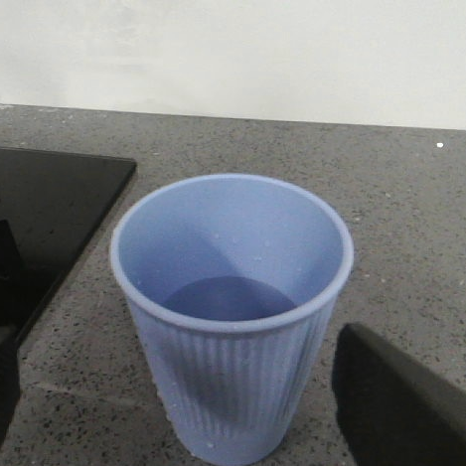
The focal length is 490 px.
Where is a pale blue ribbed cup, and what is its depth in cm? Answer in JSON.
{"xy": [231, 378], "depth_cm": 16.1}
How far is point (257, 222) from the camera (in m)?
0.210
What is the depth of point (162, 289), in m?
0.208
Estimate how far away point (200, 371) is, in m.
0.161
